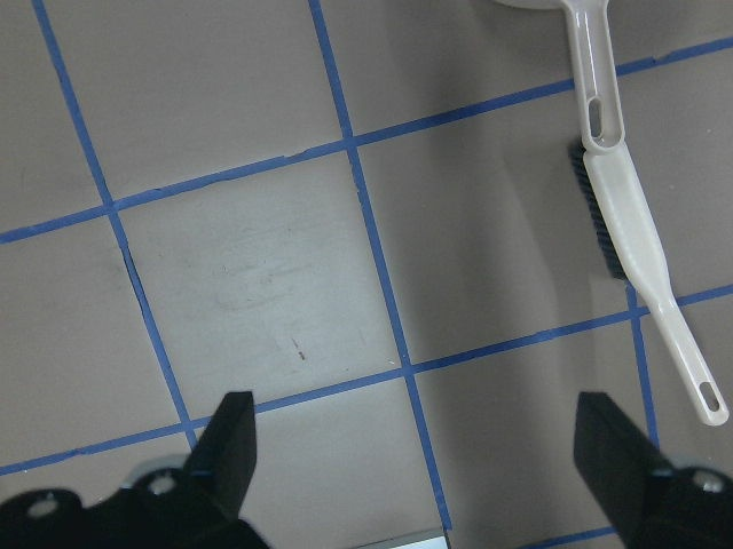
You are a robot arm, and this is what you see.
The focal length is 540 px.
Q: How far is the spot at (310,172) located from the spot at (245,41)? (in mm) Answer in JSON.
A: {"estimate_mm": 130}
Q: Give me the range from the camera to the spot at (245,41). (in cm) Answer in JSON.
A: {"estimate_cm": 48.5}
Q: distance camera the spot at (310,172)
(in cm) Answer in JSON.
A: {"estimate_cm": 51.1}
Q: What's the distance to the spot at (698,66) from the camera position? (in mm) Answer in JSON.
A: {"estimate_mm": 500}
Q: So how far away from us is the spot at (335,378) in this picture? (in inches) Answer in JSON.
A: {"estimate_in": 21.8}
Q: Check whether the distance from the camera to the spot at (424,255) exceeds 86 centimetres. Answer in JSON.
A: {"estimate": false}
